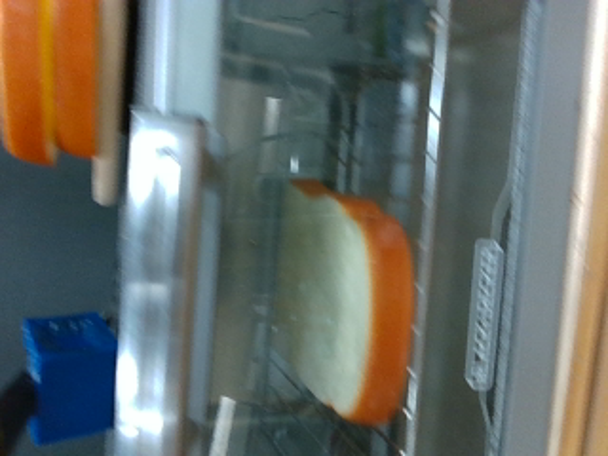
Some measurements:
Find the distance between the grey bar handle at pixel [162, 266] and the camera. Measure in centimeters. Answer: 18.4 cm
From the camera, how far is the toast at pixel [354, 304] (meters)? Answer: 0.260 m
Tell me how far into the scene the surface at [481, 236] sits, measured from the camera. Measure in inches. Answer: 10.4 in
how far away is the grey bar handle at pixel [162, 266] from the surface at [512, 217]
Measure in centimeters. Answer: 16.0 cm
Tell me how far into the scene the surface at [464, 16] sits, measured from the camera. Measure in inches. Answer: 10.1 in
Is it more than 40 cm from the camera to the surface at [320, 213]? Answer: No
